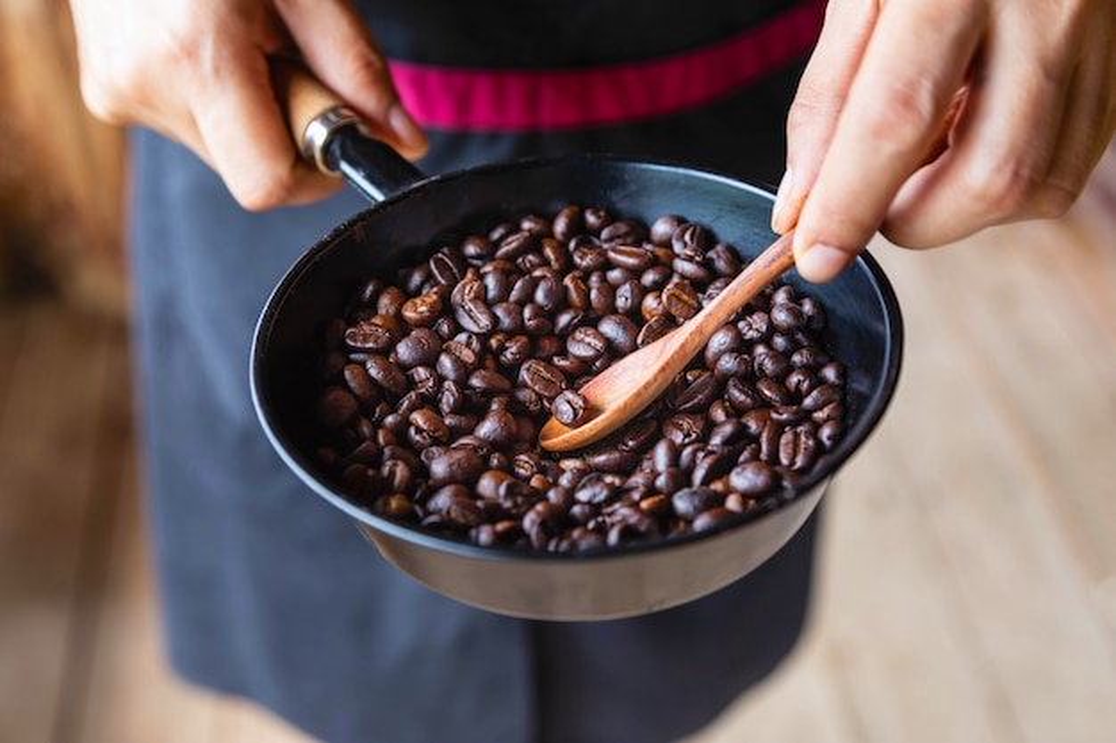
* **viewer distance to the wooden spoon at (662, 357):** 43.9 centimetres
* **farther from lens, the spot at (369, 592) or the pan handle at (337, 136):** The spot at (369, 592)
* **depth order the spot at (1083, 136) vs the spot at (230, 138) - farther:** The spot at (230, 138)
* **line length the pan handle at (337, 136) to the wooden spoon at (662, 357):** 10.4 centimetres
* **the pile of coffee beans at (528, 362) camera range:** 45.9 centimetres
